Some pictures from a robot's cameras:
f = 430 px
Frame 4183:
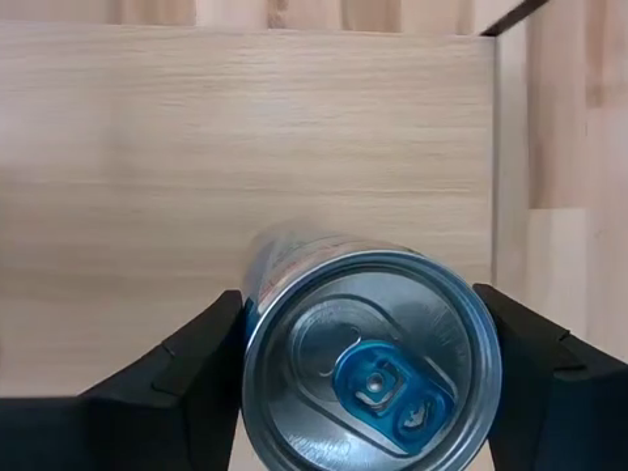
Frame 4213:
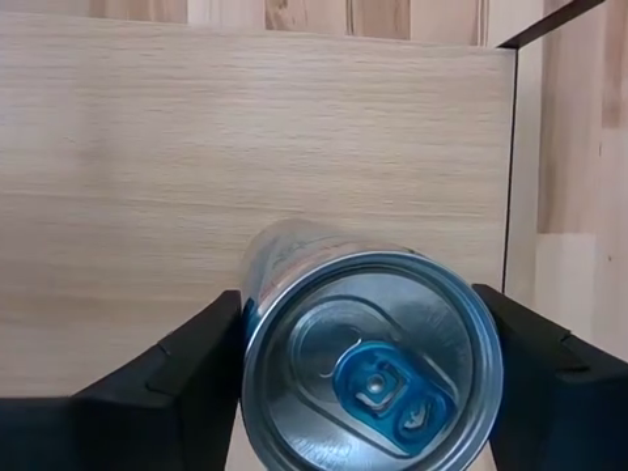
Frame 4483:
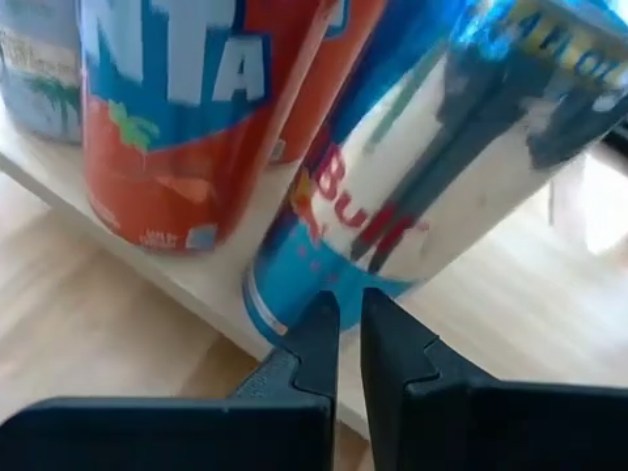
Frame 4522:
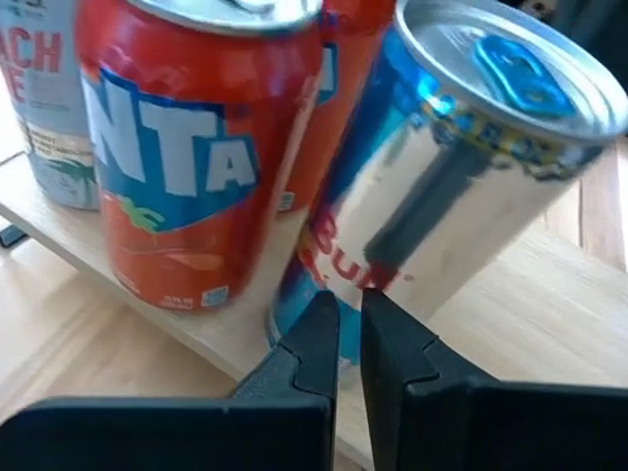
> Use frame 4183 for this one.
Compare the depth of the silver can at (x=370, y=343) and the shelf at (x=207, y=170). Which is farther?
the shelf
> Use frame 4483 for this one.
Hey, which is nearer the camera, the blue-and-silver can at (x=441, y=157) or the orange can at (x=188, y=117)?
the blue-and-silver can
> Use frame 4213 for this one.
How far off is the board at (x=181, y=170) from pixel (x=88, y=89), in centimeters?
5.3 cm
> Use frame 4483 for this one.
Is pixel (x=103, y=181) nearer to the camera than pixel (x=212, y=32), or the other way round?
pixel (x=212, y=32)
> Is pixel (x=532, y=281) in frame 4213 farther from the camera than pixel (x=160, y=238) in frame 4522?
yes
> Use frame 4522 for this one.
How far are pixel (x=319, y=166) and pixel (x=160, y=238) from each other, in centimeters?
9.0 cm
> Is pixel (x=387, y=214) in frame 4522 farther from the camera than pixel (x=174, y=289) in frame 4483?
no
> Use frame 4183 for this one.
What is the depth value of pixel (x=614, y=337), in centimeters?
30.8 cm
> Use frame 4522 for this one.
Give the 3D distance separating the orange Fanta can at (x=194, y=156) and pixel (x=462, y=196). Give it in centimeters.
6.5 cm
